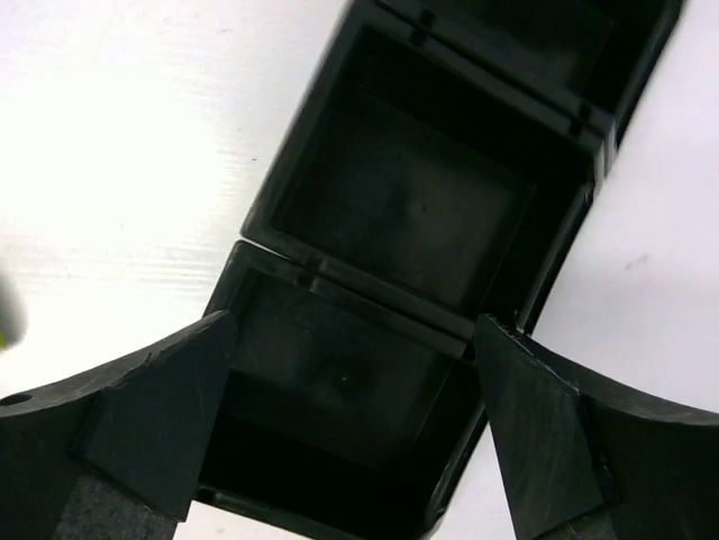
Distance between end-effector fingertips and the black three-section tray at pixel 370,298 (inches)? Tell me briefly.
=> I estimate 3 in.
